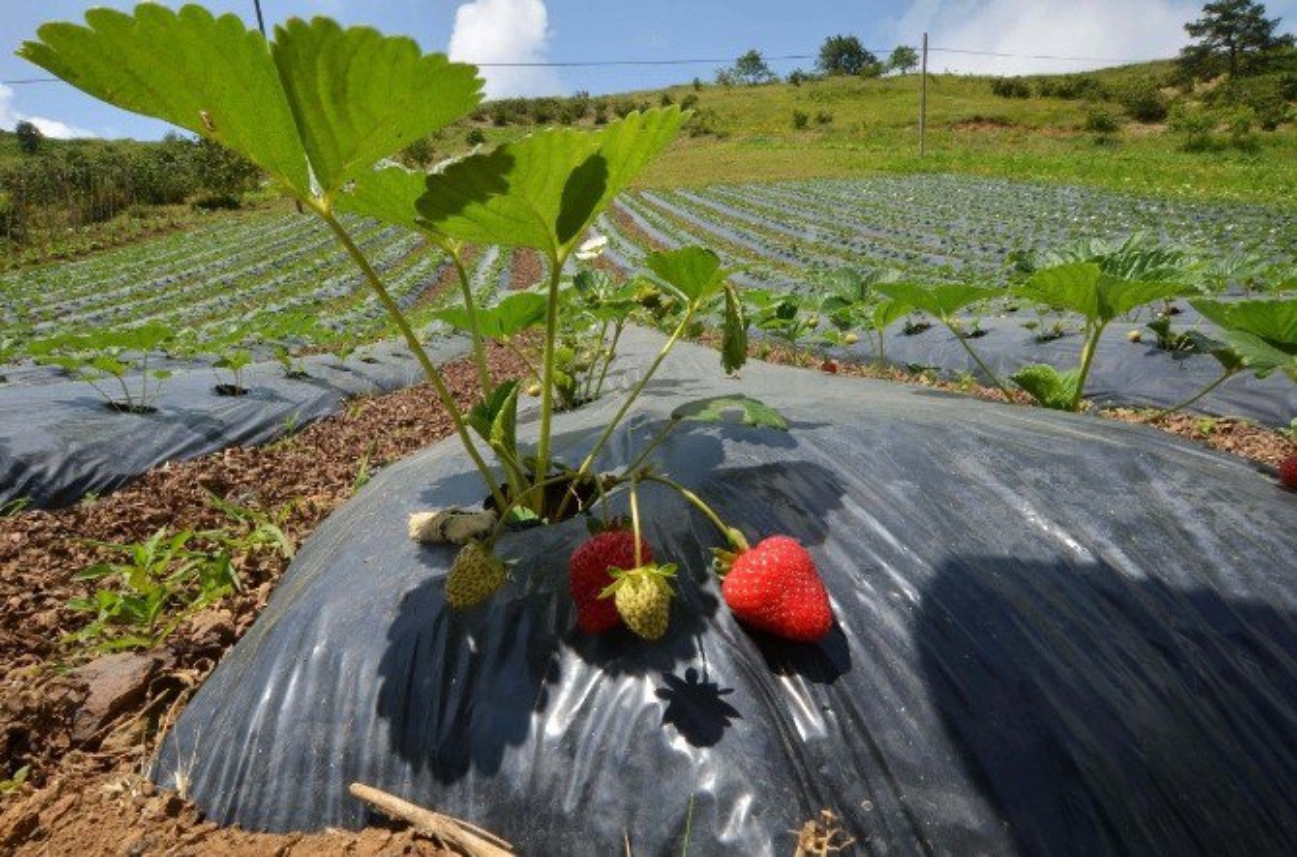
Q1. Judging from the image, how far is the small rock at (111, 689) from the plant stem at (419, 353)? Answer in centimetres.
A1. Just about 21.1 centimetres.

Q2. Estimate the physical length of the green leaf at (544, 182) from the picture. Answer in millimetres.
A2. Roughly 84 millimetres at its longest.

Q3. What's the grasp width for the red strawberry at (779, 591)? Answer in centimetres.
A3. It measures about 2.9 centimetres.

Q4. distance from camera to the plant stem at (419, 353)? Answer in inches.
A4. 12.0 inches from the camera.

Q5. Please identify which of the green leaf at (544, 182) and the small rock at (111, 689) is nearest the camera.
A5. The green leaf, I think.

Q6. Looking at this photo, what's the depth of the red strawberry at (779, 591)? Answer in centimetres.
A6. The camera is 26.1 centimetres from the red strawberry at (779, 591).

